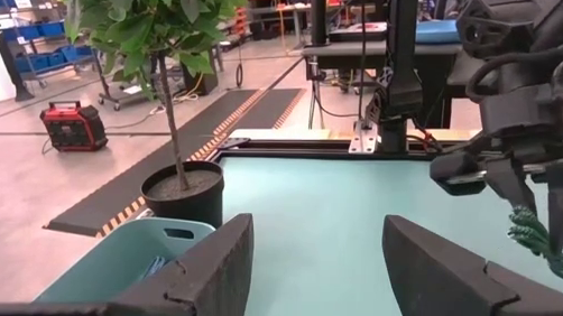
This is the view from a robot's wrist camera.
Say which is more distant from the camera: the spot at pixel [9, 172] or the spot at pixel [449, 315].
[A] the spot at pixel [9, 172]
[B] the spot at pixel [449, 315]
[A]

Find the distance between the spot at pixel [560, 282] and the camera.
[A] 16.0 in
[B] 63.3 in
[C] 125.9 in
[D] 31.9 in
[A]

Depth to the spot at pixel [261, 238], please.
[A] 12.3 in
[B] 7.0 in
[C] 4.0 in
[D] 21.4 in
[D]

